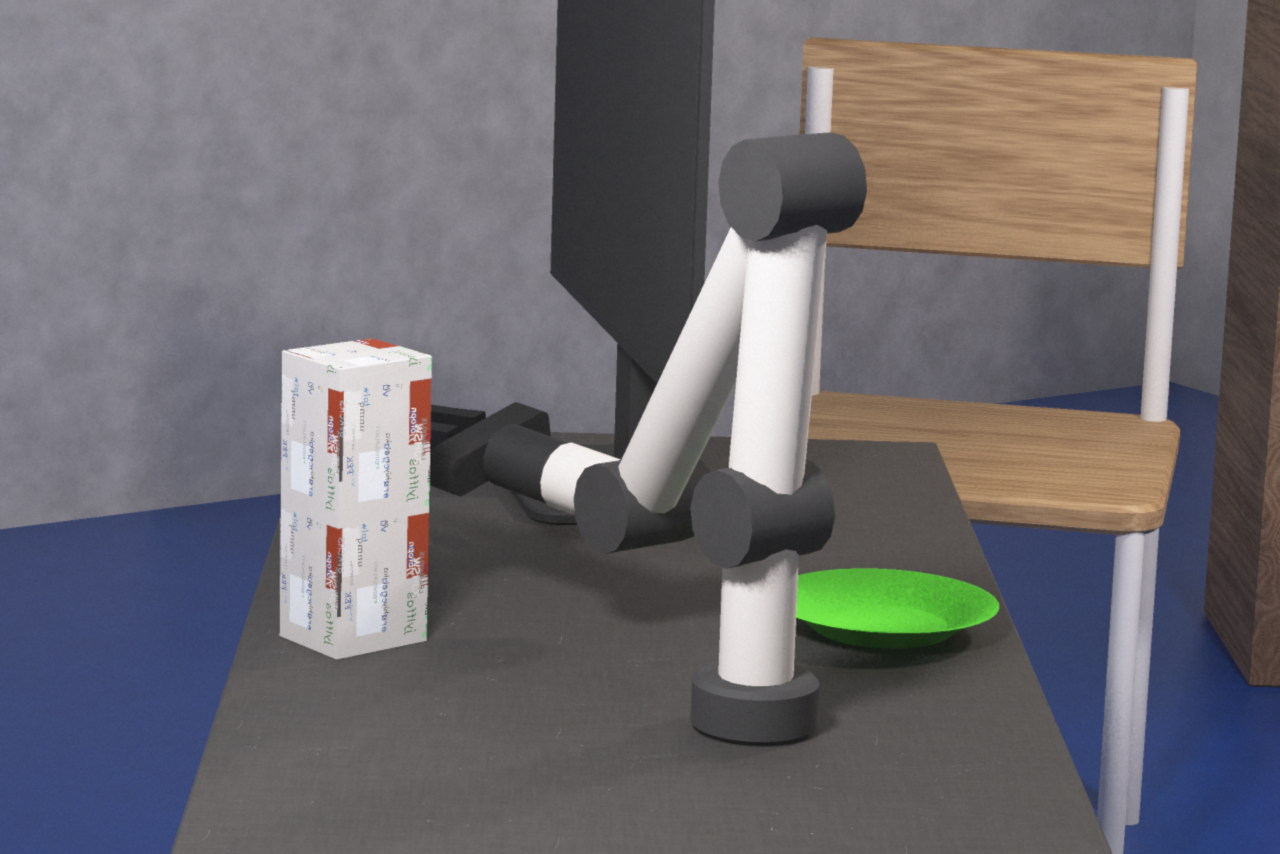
is the box at column 354, row 497 behind the monitor at column 631, row 185 depth-wise
Answer yes or no.

No

Which is further off, point column 1082, row 773 or point column 520, row 499?

That would be point column 1082, row 773.

How much distance separates the camera from point column 392, row 591? A rough figure will do.

It's 8 feet away.

